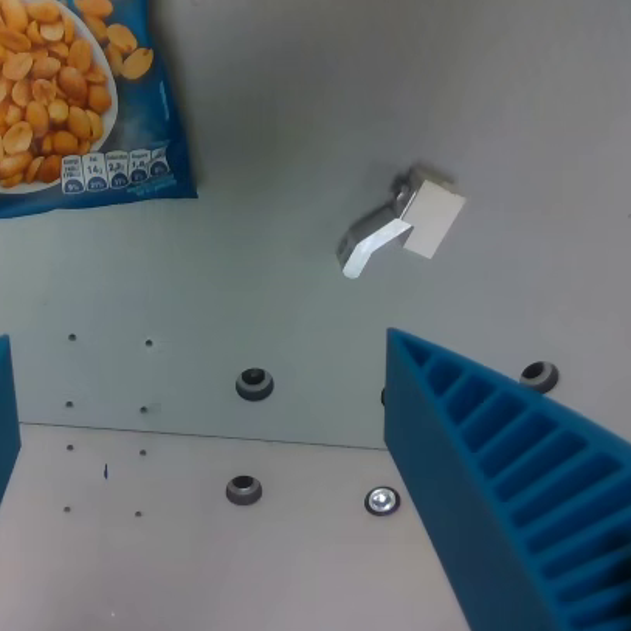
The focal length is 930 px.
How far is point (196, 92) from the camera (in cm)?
39.5
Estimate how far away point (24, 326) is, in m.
0.438
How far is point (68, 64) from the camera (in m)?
0.364
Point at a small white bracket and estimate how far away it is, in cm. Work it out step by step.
Location: (422, 210)
Edge pixels: (378, 209), (428, 258)
Size in pixels = √((428 − 378)² + (258 − 209)²) = 70 px
Physical size ≈ 3.0 cm
Depth = focal length × physical size / size in pixels = 930 × 3.0 / 70 = 39.9 cm
